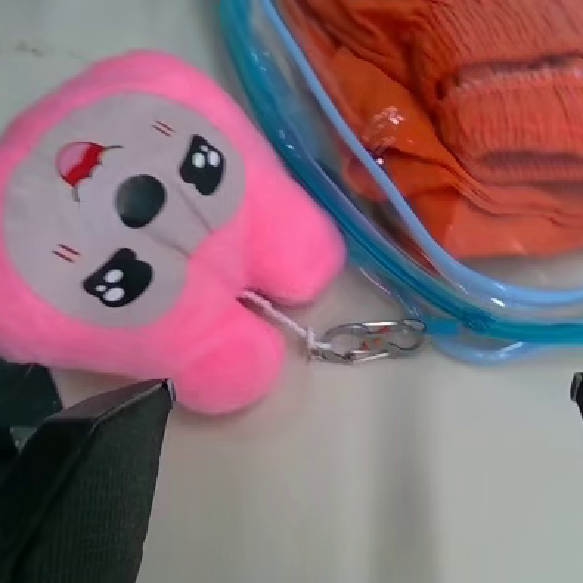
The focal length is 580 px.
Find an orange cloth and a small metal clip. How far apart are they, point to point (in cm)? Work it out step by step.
Orange cloth: pixel (540, 129), depth ≈ 18.3 cm
Small metal clip: pixel (356, 343), depth ≈ 19.0 cm
Offset across the image ≈ 8.9 cm
Depth offset = 19.0 - 18.3 = 0.7 cm
Total distance = √(offset across the image² + depth offset²) = √(8.9² + 0.7²) = 8.9 cm
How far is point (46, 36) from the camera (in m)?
0.227
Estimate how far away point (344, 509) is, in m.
0.185
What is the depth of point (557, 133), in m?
0.184
